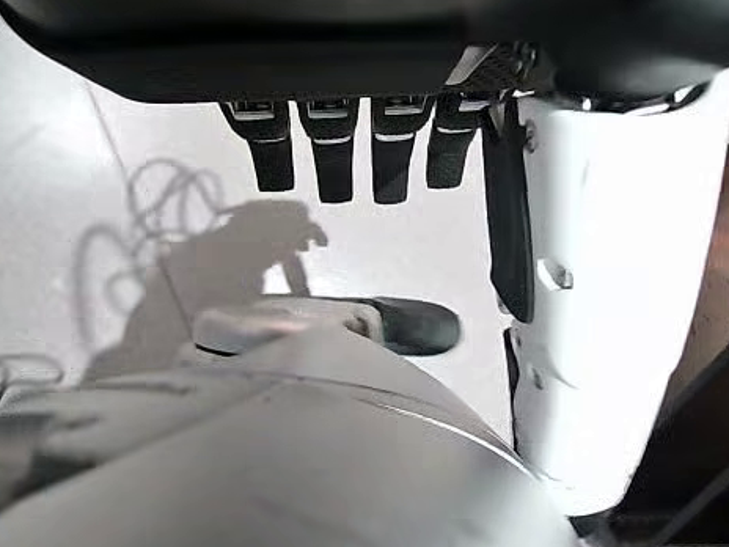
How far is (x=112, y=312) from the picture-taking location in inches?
19.20

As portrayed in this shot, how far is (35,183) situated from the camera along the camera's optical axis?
45.9 cm

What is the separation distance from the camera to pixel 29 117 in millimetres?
448

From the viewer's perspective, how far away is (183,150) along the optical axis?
0.472 meters

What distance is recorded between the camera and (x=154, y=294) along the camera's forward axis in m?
0.490

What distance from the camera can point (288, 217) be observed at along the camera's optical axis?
0.496 metres

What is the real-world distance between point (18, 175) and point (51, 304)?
0.399 feet

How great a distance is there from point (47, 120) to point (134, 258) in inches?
5.72

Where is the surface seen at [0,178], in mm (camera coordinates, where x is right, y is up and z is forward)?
(-329, 86, 454)

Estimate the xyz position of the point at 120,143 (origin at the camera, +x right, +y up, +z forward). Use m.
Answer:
(-0.226, 0.120, 0.463)

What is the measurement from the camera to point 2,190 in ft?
1.495

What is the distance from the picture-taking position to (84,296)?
48.2 centimetres

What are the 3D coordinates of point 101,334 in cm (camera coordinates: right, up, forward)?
(-25.0, -5.7, 49.0)

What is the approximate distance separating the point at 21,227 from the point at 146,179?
4.71 inches

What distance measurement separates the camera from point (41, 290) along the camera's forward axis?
475mm
